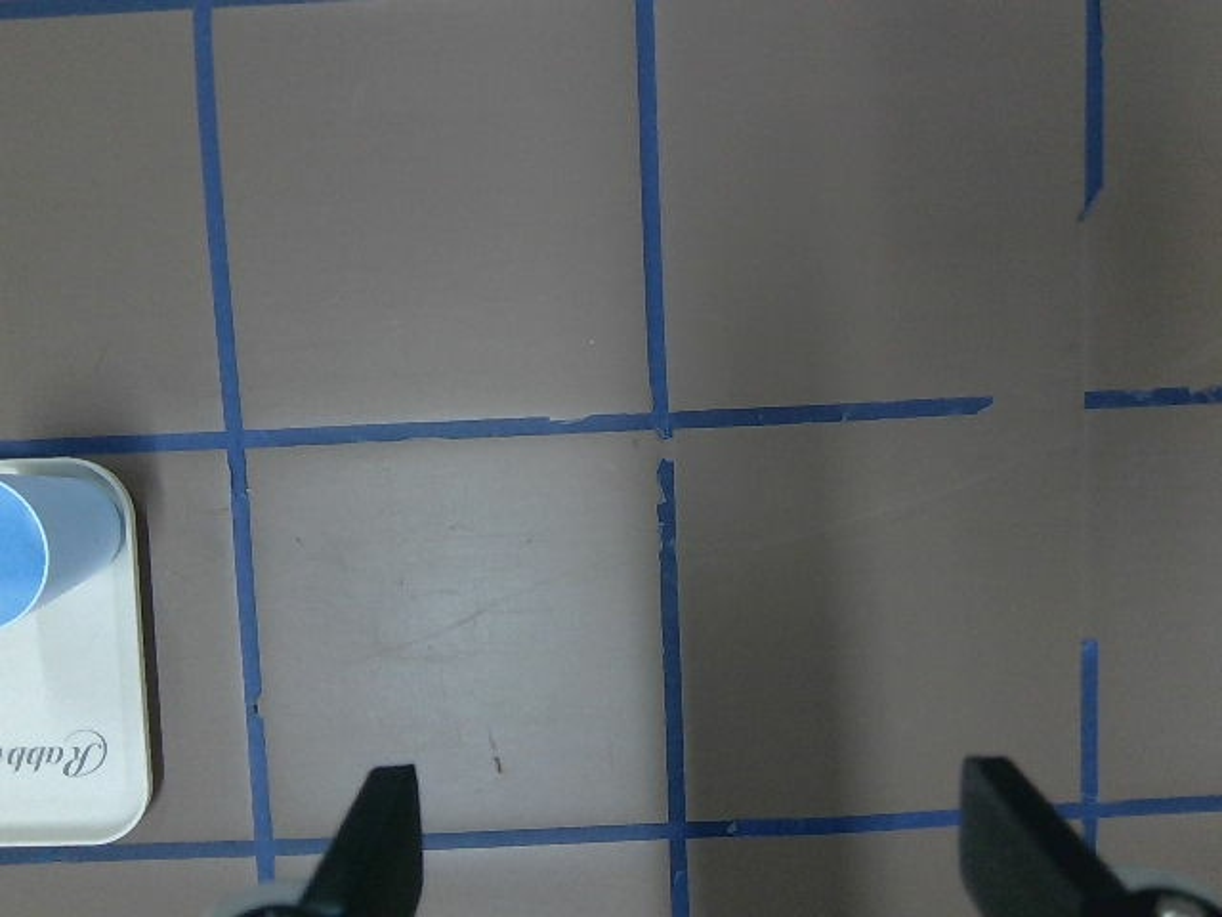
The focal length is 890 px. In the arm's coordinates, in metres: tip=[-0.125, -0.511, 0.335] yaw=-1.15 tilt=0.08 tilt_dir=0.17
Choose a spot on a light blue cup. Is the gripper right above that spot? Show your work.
Light blue cup: at (29, 572)
Spot straight below the gripper: (632, 540)
Offset right in the picture ≈ -0.298 m
Offset up in the picture ≈ 0.001 m
Picture right, in the arm's axes = (cos(yaw), sin(yaw)) = (cos(-1.15), sin(-1.15)) = (0.408, -0.913)
Picture up, in the arm's axes = (-sin(yaw), cos(yaw)) = (0.913, 0.408)
Move = offset right × picture right + offset up × picture up = -0.298 × (0.408, -0.913) + 0.001 × (0.913, 0.408) = (-0.121, 0.272) m
New position = tip + move = (-0.125, -0.511) + (-0.121, 0.272) = (-0.246, -0.239) m
Length of the move = √((-0.121)² + 0.272²) = 0.298 m
Lined up (within 0.02 m)? 0.298 ≥ 0.02, so no
